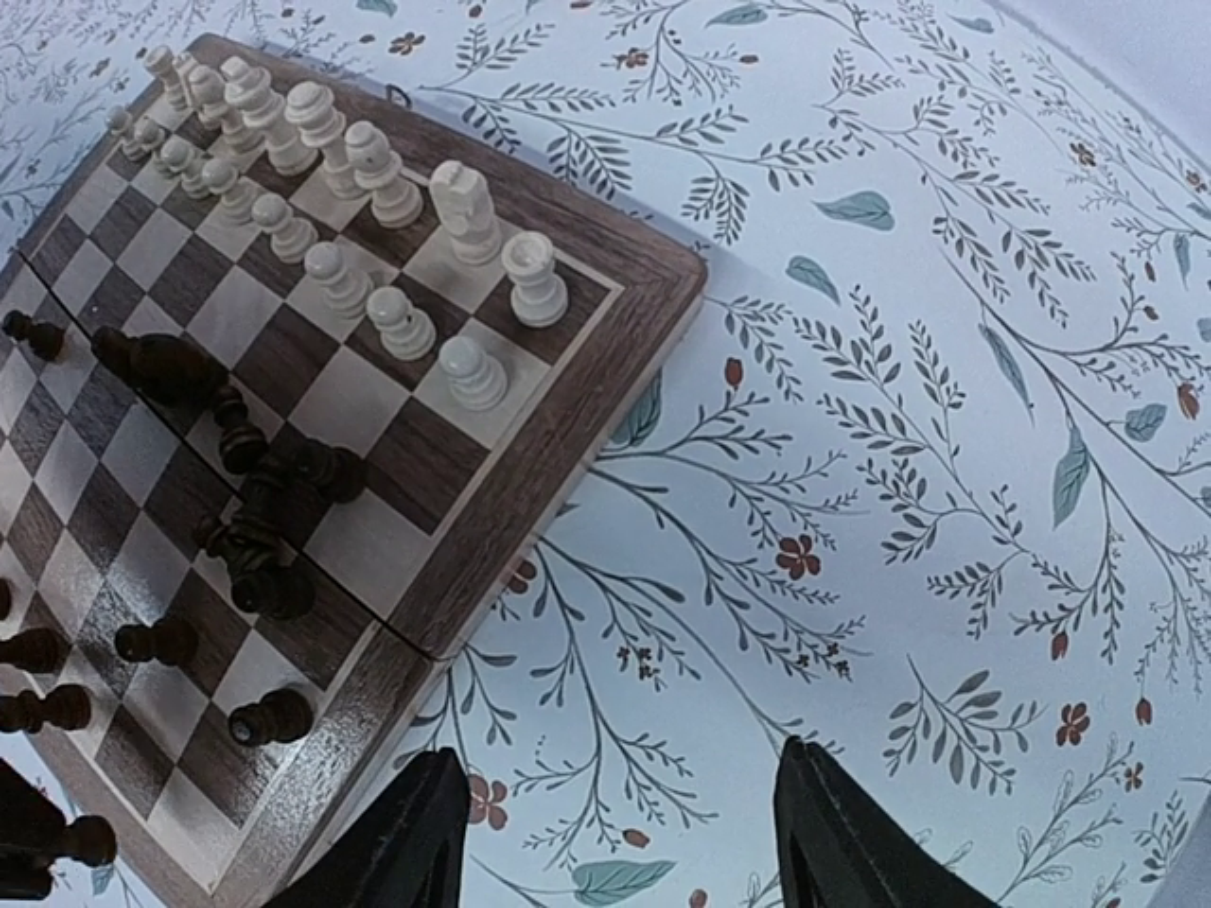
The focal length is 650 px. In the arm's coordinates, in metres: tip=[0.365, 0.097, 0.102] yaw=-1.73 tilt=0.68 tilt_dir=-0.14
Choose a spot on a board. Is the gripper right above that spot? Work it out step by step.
Board: pixel (137, 256)
Spot straight below the gripper: (621, 696)
Gap right in the picture: about -0.188 m
Gap up in the picture: about 0.154 m
Picture right, in the arm's axes = (cos(yaw), sin(yaw)) = (cos(-1.73), sin(-1.73)) = (-0.159, -0.987)
Picture up, in the arm's axes = (-sin(yaw), cos(yaw)) = (0.987, -0.159)
Move = gap right * picture right + gap up * picture up = -0.188 * (-0.159, -0.987) + 0.154 * (0.987, -0.159) = (0.182, 0.161) m
Target = tip + move = (0.365, 0.097) + (0.182, 0.161) = (0.547, 0.258) m
Length of the move = sqrt(0.182^2 + 0.161^2) = 0.243 m
Lined up (within 0.02 m)? 0.243 >= 0.02, so no
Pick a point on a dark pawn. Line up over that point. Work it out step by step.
Dark pawn: pixel (284, 717)
Spot straight below the gripper: (621, 696)
Gap right in the picture: about -0.092 m
Gap up in the picture: about -0.006 m
Picture right, in the arm's axes = (cos(yaw), sin(yaw)) = (cos(-1.73), sin(-1.73)) = (-0.159, -0.987)
Picture up, in the arm's axes = (-sin(yaw), cos(yaw)) = (0.987, -0.159)
Move = gap right * picture right + gap up * picture up = -0.092 * (-0.159, -0.987) + (-0.006) * (0.987, -0.159) = (0.009, 0.092) m
Target = tip + move = (0.365, 0.097) + (0.009, 0.092) = (0.374, 0.189) m
Length of the move = sqrt(0.009^2 + 0.092^2) = 0.092 m
Lined up to begin with (within 0.02 m)? 0.092 >= 0.02, so no
